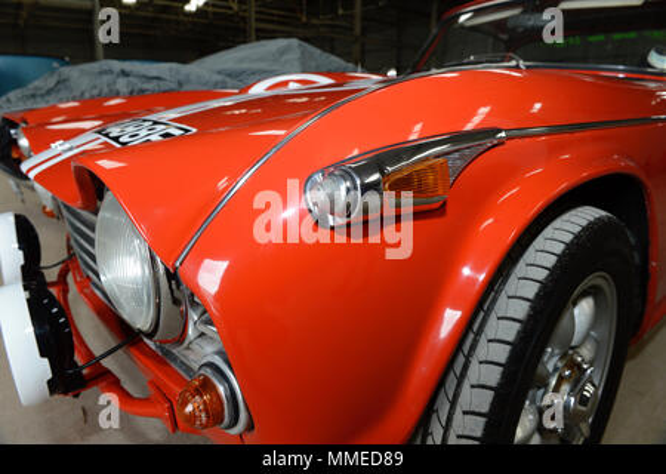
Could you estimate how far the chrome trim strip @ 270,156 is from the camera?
105.5 cm
